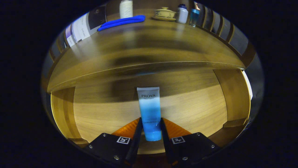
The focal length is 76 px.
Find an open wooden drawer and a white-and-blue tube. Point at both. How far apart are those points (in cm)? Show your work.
Open wooden drawer: pixel (193, 109), depth: about 15.0 cm
White-and-blue tube: pixel (149, 109), depth: about 13.4 cm
Offset in the image plane: about 10.2 cm
Depth offset = 15.0 - 13.4 = 1.6 cm
Straight-line distance = sqrt(offset in the image plane^2 + depth offset^2) = sqrt(10.2^2 + 1.6^2) = 10.3 cm
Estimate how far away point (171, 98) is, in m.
0.159
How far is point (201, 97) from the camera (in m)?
0.160
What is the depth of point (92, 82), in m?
0.171
